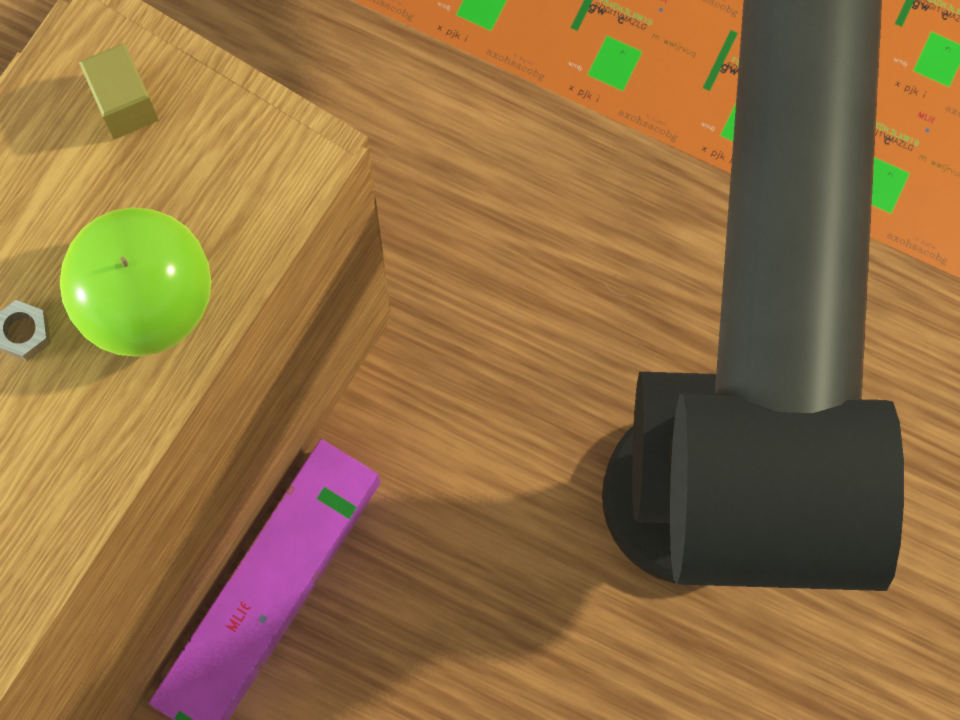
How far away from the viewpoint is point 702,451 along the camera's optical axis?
1031 mm

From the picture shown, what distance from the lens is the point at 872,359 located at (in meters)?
1.56

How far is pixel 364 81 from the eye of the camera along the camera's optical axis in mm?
1600

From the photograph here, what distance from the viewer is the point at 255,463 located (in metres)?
1.40

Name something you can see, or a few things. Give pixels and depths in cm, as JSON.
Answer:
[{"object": "block", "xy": [119, 91], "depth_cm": 114.9}]

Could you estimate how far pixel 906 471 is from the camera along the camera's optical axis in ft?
5.06

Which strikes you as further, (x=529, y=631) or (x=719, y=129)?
(x=719, y=129)

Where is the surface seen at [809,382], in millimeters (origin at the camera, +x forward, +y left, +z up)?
(1053, -154, -10)

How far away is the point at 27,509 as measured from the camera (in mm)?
1143

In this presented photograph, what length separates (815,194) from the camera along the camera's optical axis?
108.3 cm

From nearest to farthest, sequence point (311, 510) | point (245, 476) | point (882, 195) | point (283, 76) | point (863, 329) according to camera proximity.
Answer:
point (863, 329) < point (245, 476) < point (311, 510) < point (283, 76) < point (882, 195)

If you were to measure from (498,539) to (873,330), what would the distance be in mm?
298

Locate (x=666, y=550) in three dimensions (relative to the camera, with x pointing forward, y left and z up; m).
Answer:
(1.495, -0.123, -0.126)

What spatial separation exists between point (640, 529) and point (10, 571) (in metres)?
0.50

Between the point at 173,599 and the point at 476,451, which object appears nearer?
the point at 173,599

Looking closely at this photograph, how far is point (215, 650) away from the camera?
1.47 metres

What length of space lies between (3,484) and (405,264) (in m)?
0.48

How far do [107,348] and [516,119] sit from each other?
542 millimetres
